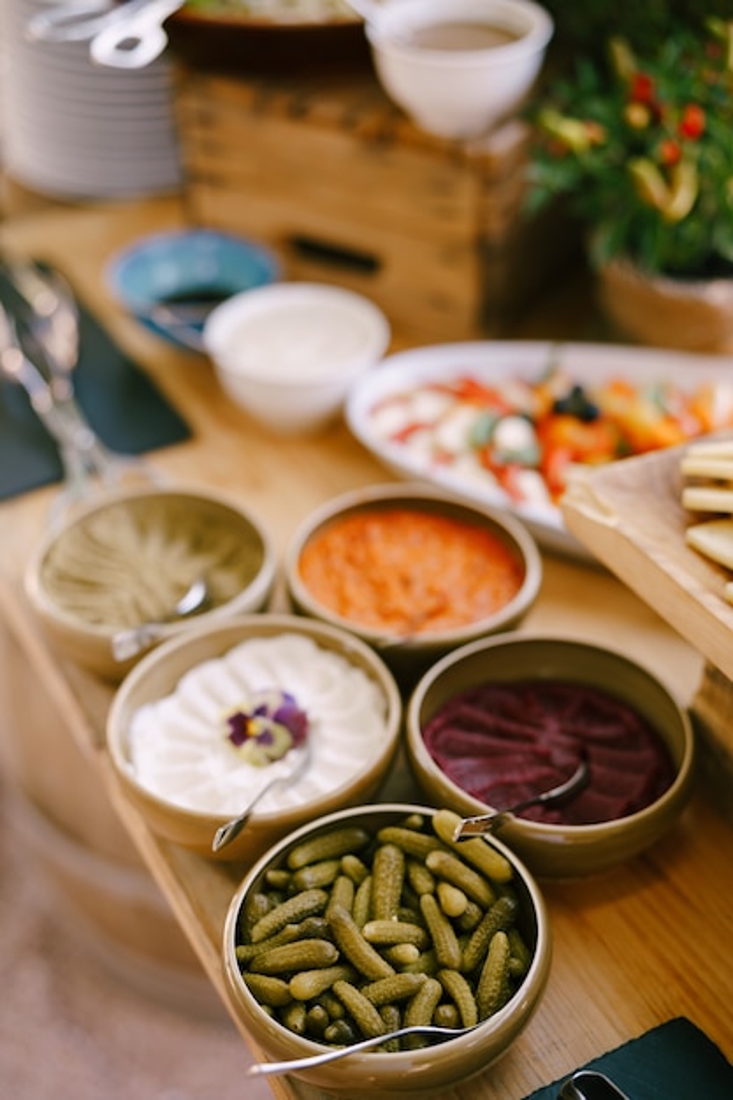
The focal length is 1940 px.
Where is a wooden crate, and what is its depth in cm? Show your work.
Location: (370, 197)
Opposite edges: (176, 109), (545, 278)
Apparent span = √((545 − 176)² + (278 − 109)²) = 406 px
Physical span ≈ 29.9 cm
Depth = focal length × physical span ÷ apparent span = 1940 × 29.9 ÷ 406 = 142.9 cm
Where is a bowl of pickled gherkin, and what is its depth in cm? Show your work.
Location: (385, 951)
Opposite edges: (224, 951), (547, 948)
Apparent span = √((547 − 224)² + (951 − 948)²) = 323 px
Physical span ≈ 15.4 cm
Depth = focal length × physical span ÷ apparent span = 1940 × 15.4 ÷ 323 = 92.5 cm
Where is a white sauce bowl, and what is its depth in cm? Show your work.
Location: (294, 350)
Opposite edges: (215, 366), (389, 332)
Apparent span = √((389 − 215)² + (366 − 332)²) = 177 px
Physical span ≈ 12.5 cm
Depth = focal length × physical span ÷ apparent span = 1940 × 12.5 ÷ 177 = 137.0 cm
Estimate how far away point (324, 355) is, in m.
1.36
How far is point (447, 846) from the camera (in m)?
0.96
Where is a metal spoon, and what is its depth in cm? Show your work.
Location: (352, 1049)
Opposite edges: (245, 1074), (477, 1025)
Apparent span = √((477 − 245)² + (1074 − 1025)²) = 237 px
Physical span ≈ 10.6 cm
Depth = focal length × physical span ÷ apparent span = 1940 × 10.6 ÷ 237 = 86.8 cm
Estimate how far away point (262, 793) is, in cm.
97.7
